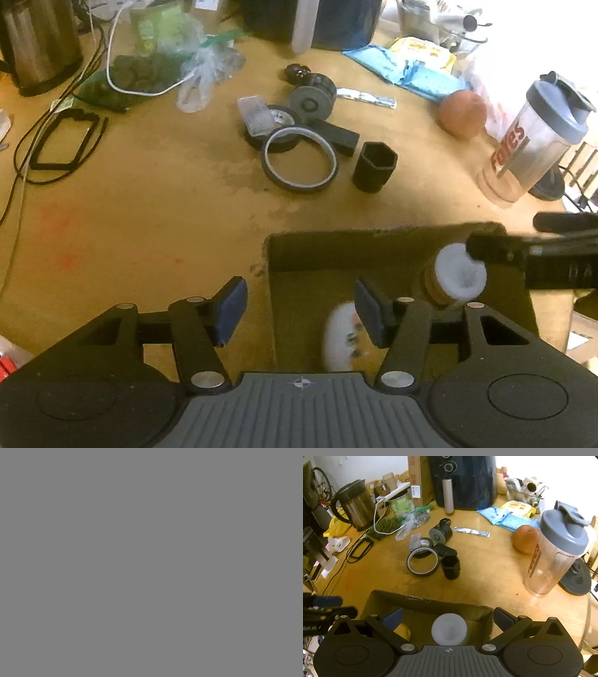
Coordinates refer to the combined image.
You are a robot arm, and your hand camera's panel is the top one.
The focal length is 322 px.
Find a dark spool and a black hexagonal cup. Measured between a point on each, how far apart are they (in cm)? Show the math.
Dark spool: at (311, 99), depth ≈ 38.7 cm
Black hexagonal cup: at (374, 166), depth ≈ 32.9 cm
Gap in the image plane ≈ 11.4 cm
Depth gap = 38.7 - 32.9 = 5.8 cm
Distance = √(gap in the image plane² + depth gap²) = √(11.4² + 5.8²) = 12.8 cm
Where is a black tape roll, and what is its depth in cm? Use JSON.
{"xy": [283, 120], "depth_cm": 40.0}
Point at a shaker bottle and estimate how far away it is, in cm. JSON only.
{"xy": [533, 144], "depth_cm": 30.0}
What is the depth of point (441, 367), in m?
0.247
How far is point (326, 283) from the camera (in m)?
0.294
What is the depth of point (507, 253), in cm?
15.6
